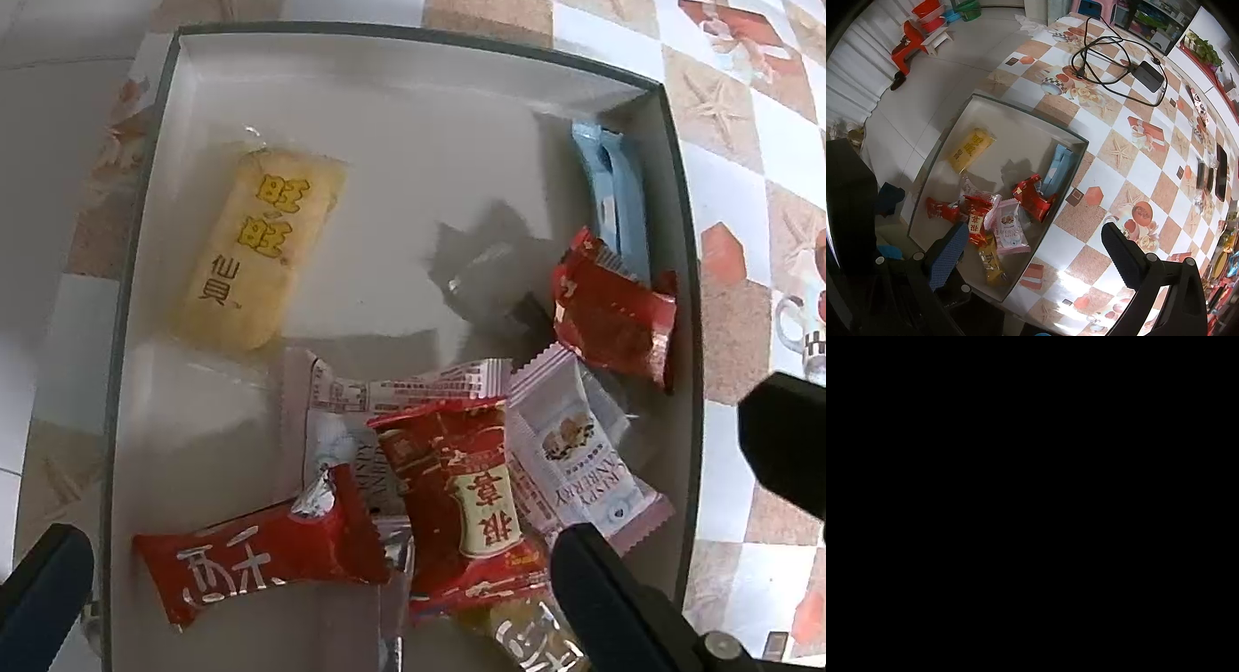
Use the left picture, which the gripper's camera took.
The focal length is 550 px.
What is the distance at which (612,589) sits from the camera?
0.09m

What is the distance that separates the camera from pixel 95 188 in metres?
0.20

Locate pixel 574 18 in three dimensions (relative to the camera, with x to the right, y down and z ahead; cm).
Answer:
(9.2, -16.8, 24.9)

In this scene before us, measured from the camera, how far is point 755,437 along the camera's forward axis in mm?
95

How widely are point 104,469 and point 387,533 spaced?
0.320 feet

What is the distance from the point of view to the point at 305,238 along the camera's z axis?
196 millimetres

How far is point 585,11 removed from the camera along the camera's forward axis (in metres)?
0.25

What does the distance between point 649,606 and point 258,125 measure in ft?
0.71

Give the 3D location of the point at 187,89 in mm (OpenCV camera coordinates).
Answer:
(-90, -105, 199)

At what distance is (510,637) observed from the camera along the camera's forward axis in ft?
0.58

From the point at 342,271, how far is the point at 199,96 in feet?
0.34

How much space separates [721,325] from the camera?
0.766 ft

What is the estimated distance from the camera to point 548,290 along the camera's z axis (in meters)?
0.22

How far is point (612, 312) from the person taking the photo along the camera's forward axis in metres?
0.19

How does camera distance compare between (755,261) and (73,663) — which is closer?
(73,663)

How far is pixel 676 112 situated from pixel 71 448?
328 mm

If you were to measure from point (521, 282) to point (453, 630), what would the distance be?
0.14 m

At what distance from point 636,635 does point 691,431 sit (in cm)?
13.3

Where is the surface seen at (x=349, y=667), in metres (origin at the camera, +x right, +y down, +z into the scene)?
(-0.020, 0.124, 0.178)
